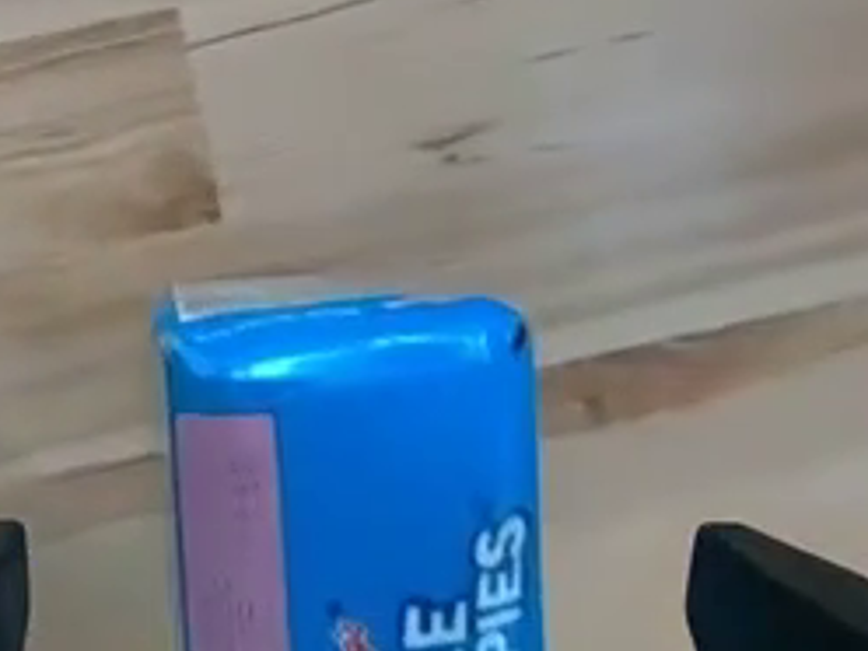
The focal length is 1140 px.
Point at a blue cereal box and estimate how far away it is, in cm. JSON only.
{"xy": [351, 400], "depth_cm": 11.8}
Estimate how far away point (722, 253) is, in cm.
24.9
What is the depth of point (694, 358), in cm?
25.2
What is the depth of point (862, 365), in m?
0.255
